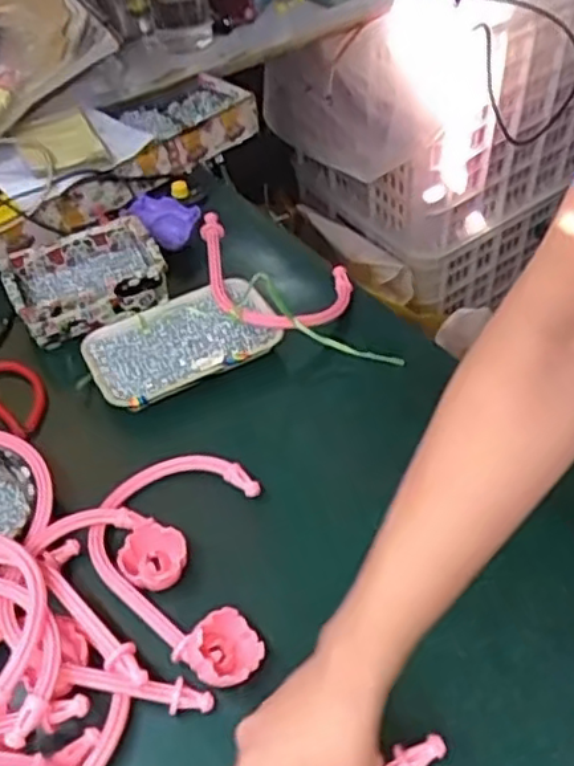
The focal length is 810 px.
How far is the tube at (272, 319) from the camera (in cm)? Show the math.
Opposite edges: (199, 234), (351, 298)
Actual span ≈ 16.4 cm
Apparent span = √((351 - 199)² + (298 - 234)²) = 165 px
Distance = focal length · actual span / apparent span = 810 · 16.4 / 165 = 80.5 cm
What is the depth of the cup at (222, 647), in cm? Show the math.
Opposite edges: (197, 678), (251, 626)
Actual span ≈ 5.1 cm
Apparent span = √((251 - 197)² + (678 - 626)²) = 75 px
Distance = focal length · actual span / apparent span = 810 · 5.1 / 75 = 55.1 cm
